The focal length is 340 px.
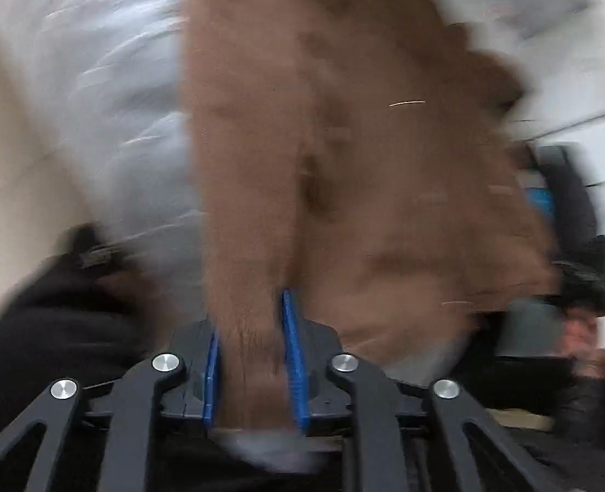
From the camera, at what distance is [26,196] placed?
1.442 ft

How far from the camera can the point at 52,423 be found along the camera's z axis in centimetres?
5.7

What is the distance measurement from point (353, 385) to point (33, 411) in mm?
85

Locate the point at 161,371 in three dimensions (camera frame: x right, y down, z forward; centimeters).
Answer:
(-3.9, 3.7, 8.6)

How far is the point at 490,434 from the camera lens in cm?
6.3

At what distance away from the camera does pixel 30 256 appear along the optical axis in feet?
1.432

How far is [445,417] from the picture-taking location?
7.1cm

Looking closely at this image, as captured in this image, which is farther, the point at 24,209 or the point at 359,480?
the point at 24,209

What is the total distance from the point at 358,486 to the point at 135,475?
0.140 feet

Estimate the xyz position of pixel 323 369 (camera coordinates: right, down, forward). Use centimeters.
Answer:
(0.7, 3.6, 9.5)

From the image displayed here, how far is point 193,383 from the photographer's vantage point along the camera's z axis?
0.294ft

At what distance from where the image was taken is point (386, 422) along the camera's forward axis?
70 millimetres

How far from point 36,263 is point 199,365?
539mm

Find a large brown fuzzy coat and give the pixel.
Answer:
(309, 118)

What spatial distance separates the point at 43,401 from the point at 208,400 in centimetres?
4.7

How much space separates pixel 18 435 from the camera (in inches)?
1.96
